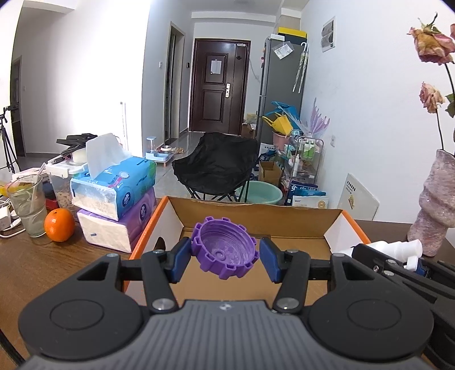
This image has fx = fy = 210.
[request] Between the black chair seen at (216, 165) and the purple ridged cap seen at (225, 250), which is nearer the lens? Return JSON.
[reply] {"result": "purple ridged cap"}
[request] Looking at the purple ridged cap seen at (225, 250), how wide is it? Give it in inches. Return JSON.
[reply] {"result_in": 2.0}
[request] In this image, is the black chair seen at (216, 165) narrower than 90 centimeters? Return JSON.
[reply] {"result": true}
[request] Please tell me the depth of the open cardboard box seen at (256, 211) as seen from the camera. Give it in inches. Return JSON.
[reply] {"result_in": 14.2}
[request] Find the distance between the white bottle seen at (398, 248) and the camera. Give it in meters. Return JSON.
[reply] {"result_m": 0.121}
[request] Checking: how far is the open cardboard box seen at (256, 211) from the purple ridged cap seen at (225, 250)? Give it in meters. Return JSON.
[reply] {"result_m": 0.205}
